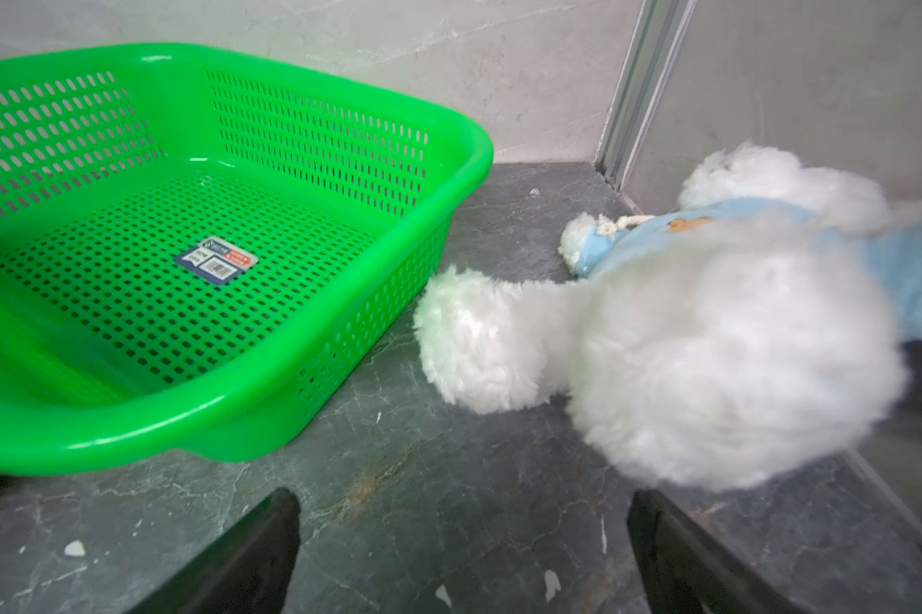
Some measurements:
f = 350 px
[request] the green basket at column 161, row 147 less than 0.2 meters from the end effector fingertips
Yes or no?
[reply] no
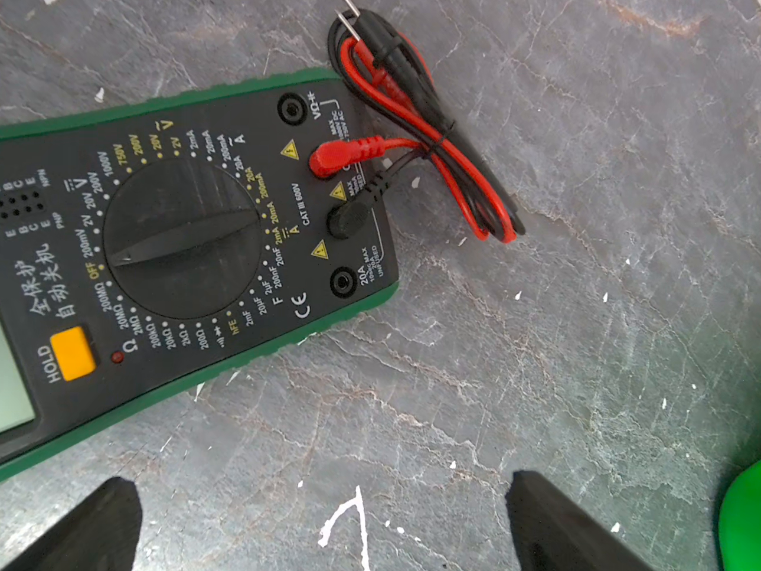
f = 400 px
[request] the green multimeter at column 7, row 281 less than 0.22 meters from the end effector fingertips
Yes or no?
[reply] yes
